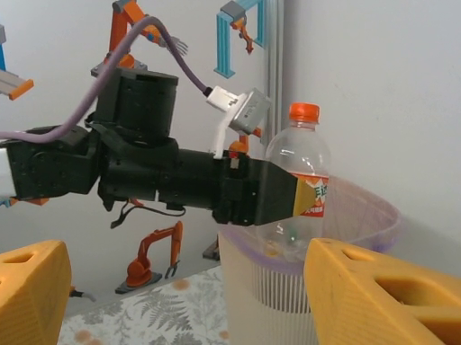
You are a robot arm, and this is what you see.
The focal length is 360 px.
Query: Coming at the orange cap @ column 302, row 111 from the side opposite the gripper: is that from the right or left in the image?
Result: right
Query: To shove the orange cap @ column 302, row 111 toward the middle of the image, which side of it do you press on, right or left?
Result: right
